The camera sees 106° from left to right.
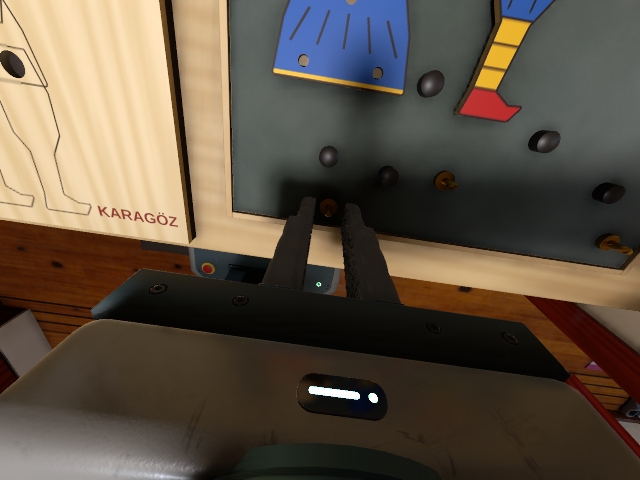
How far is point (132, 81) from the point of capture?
180mm

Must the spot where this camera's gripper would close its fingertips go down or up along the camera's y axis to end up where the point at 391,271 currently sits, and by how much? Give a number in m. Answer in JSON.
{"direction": "down", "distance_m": 0.057}

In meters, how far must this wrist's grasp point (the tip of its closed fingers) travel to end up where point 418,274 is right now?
0.13

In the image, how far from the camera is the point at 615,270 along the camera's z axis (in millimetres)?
241

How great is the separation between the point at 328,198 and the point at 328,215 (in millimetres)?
21

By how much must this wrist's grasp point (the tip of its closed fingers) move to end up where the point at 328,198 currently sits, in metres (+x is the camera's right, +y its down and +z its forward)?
(0.000, -0.015, 0.012)

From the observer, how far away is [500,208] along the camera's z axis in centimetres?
22.1

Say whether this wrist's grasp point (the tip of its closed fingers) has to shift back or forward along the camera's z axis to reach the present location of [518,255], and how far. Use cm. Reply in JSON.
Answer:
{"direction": "forward", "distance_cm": 3.1}

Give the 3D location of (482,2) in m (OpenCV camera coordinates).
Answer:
(0.106, -0.154, 0.158)

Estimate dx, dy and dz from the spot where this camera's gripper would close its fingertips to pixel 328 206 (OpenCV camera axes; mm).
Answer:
(0, -7, 8)

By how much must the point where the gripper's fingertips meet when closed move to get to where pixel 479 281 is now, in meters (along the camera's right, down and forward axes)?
(0.169, 0.068, 0.062)

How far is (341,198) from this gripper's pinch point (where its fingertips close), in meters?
0.03

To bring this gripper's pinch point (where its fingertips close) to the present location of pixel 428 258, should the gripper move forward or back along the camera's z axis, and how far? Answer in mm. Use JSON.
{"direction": "forward", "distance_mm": 51}

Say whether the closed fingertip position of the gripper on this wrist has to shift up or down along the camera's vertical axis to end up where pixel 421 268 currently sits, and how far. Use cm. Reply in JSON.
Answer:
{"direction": "down", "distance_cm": 5.3}

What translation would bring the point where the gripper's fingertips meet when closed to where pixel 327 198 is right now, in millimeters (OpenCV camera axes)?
(-1, -15, 12)

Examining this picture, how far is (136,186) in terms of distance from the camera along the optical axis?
0.22 m

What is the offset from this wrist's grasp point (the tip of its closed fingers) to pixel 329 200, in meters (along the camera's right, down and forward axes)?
(0.001, -0.013, 0.011)

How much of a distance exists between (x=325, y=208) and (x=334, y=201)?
1.1cm

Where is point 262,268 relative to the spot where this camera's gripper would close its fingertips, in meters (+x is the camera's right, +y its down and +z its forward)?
(-0.213, 0.124, 0.662)
